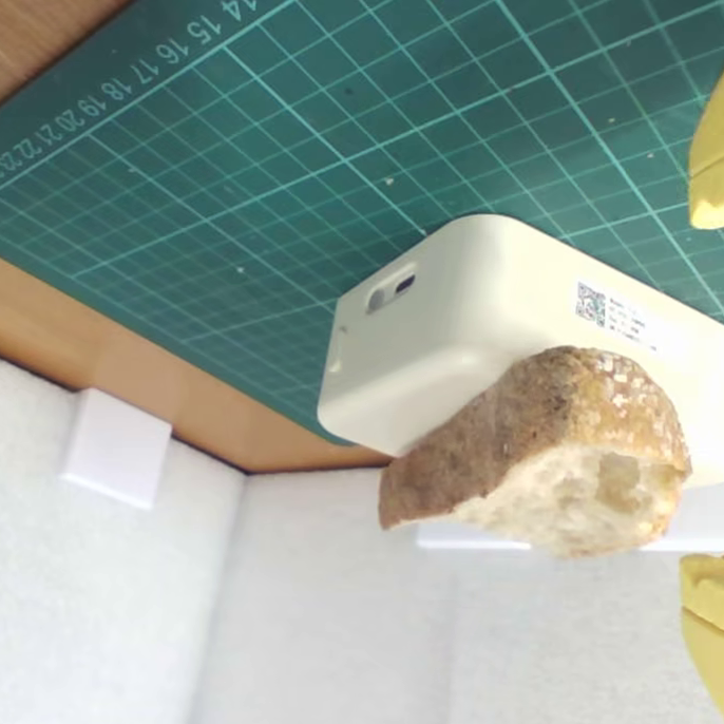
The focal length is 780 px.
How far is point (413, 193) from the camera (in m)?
0.283
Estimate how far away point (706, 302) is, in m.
0.310
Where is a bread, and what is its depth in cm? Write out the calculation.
Pixel: (557, 497)
Edges: (434, 430), (690, 469)
Apparent size = √((690 − 434)² + (469 − 430)²) = 259 px
True size ≈ 8.9 cm
Distance from the camera = focal length × true size / apparent size = 780 × 8.9 / 259 = 26.8 cm
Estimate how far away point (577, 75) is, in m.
0.221
